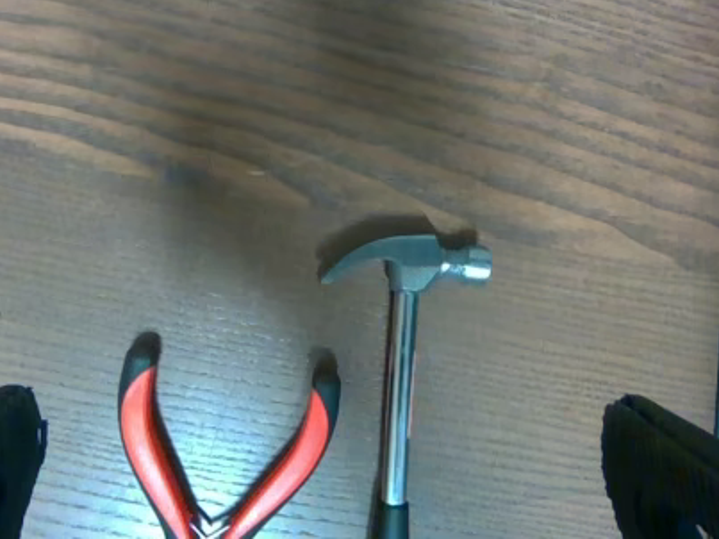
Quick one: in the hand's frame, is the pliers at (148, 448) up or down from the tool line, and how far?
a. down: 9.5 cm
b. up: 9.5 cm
a
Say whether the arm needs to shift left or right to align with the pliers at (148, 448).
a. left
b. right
a
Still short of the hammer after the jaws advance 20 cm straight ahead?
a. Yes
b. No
b
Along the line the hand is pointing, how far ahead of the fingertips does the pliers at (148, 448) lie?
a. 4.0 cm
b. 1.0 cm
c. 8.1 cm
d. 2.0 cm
c
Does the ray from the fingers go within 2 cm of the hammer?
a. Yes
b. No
b
